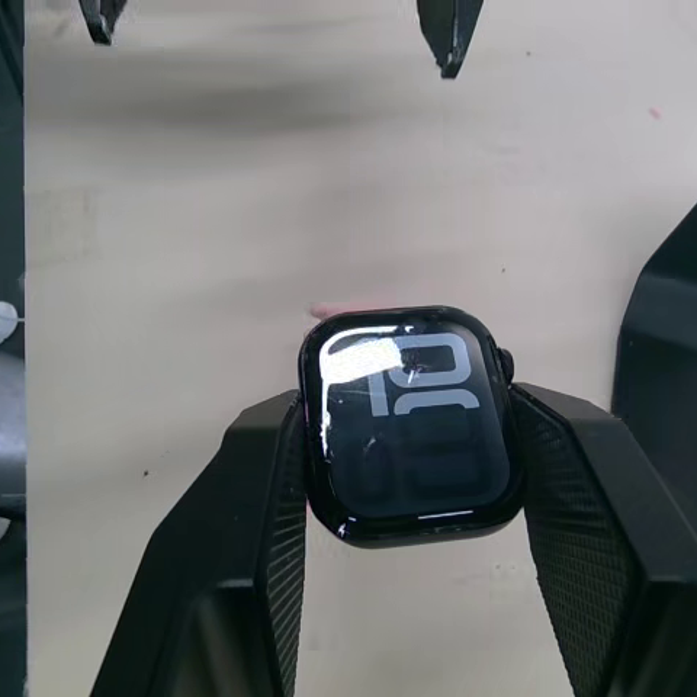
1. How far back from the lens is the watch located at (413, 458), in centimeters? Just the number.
8.7
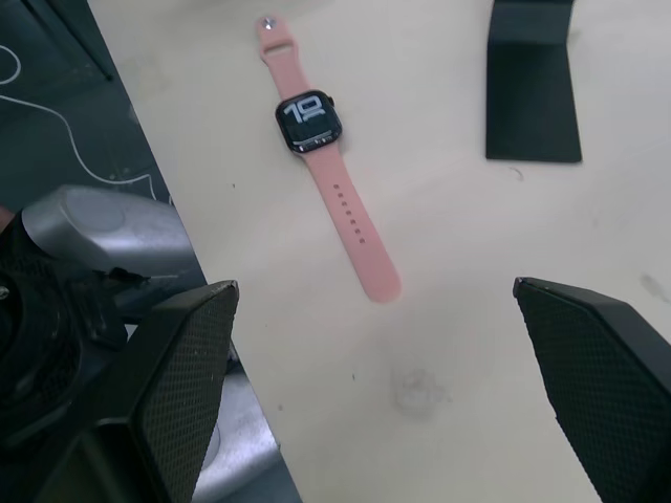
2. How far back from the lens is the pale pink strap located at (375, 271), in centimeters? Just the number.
22.0
